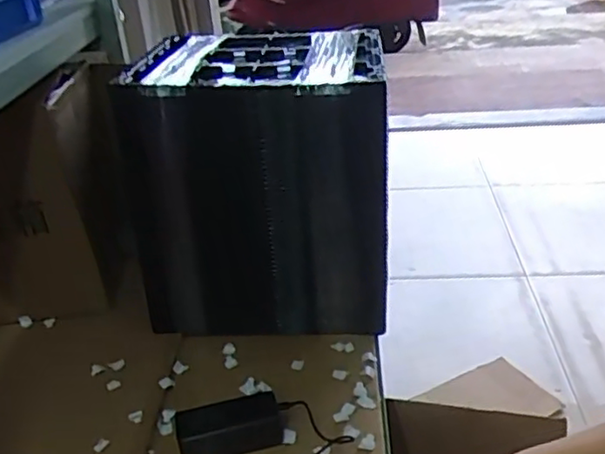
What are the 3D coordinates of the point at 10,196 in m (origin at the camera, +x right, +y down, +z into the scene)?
(-0.420, -0.044, 0.951)

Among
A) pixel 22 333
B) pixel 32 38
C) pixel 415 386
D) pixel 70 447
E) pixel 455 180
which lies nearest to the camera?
pixel 70 447

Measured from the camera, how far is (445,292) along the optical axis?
218.7 cm

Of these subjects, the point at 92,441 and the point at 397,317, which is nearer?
the point at 92,441

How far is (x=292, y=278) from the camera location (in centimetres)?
96.7

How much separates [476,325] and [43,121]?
1502 mm

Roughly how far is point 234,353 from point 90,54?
54.3cm

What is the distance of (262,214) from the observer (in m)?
0.916

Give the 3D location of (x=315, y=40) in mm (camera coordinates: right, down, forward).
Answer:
(21, -291, 1026)

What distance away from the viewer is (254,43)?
3.489ft

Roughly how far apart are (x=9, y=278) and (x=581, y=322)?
1689 mm

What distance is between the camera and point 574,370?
1.862 meters

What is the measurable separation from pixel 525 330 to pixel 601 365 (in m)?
0.234

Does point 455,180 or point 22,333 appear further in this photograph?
point 455,180

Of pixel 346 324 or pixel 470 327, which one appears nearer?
pixel 346 324

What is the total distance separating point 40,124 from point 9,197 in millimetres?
128

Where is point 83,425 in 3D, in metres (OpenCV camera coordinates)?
(-0.286, 0.259, 0.855)

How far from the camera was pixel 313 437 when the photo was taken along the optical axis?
82.6cm

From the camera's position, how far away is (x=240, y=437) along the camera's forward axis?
807 mm

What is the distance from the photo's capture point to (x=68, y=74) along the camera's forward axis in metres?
0.988

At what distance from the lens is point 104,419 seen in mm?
863

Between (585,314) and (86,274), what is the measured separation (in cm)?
163.3

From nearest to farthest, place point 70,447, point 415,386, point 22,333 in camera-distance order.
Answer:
point 70,447 → point 22,333 → point 415,386
